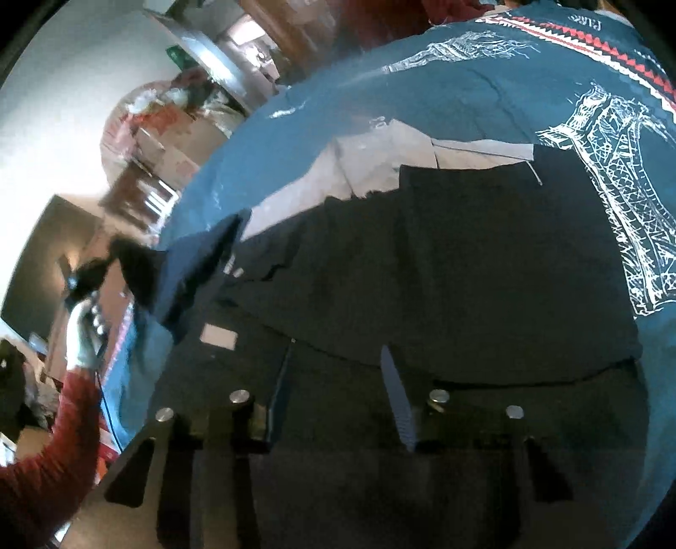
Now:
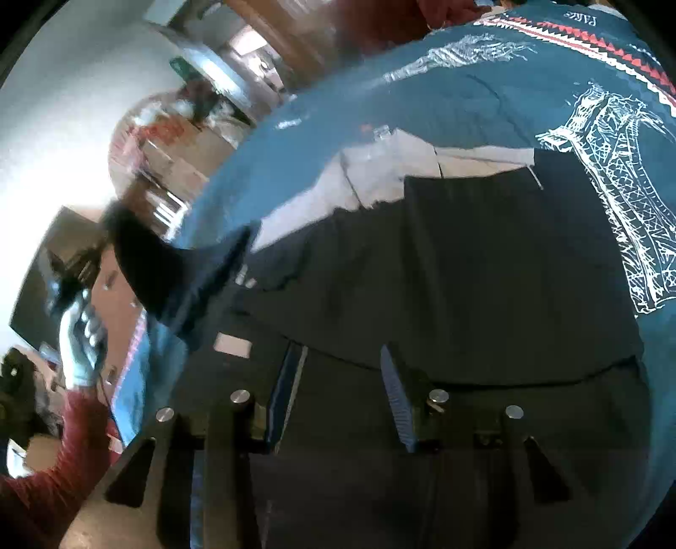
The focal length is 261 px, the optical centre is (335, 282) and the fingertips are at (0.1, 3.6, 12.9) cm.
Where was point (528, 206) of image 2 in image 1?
[526, 201]
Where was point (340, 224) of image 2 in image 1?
[331, 213]
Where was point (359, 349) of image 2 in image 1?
[351, 344]
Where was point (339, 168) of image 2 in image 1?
[332, 157]
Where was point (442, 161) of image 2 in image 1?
[438, 153]
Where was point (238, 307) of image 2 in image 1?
[225, 297]
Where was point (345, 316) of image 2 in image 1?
[335, 308]
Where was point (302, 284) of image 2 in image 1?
[291, 274]
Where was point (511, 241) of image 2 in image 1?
[508, 236]
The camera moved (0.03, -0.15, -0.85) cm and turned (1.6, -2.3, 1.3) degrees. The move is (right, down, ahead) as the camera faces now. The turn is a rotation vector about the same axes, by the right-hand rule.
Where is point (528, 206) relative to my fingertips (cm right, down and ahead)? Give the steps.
In image 1: (526, 201)
Lens distortion: too large to triangulate
Depth by eye ≈ 16.7 cm
Right of the camera ≈ 16.1 cm
Down from the camera ≈ -6.4 cm
From the fingertips = (right, down, depth) - fingertips = (16.1, -6.4, 16.7) - (0.1, 3.6, 12.9) = (16.0, -10.0, 3.8) cm
Between the fingers? no
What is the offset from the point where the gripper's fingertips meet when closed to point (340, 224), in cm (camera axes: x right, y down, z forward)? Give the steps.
In image 1: (331, 213)
Lens distortion: small
Without the rotation = (331, 213) rotated by (-1.6, 2.3, -1.3) degrees = (340, 221)
Shift in y = 221 - 224 = -3 px, too small to triangulate
Depth by eye ≈ 26.3 cm
Right of the camera ≈ 0.5 cm
Down from the camera ≈ -6.0 cm
From the fingertips = (right, down, depth) - fingertips = (0.5, -6.0, 26.3) - (0.1, 3.6, 12.9) = (0.4, -9.6, 13.4) cm
Between the fingers? no
